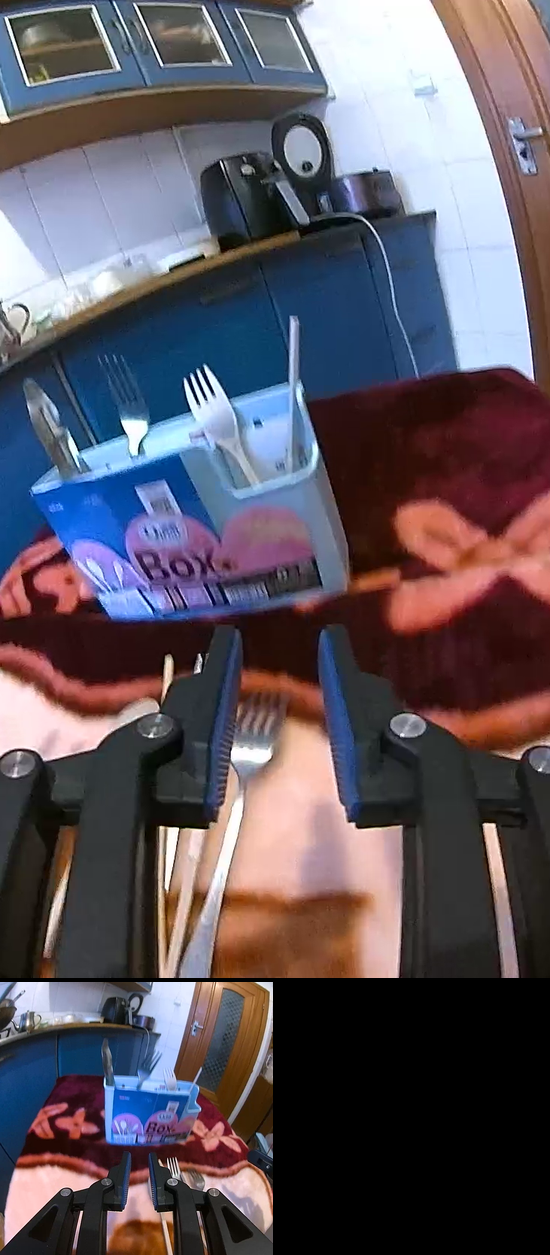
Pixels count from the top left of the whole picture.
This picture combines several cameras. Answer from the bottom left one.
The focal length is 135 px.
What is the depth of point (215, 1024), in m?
0.969
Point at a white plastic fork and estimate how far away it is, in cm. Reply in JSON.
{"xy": [170, 1077], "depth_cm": 26.3}
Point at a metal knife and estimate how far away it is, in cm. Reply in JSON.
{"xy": [106, 1065], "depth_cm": 21.5}
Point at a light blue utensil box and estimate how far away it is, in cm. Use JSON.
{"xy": [150, 1111], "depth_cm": 21.5}
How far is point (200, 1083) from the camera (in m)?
1.412
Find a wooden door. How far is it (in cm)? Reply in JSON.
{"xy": [220, 1037], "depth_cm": 102.6}
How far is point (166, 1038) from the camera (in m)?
1.307
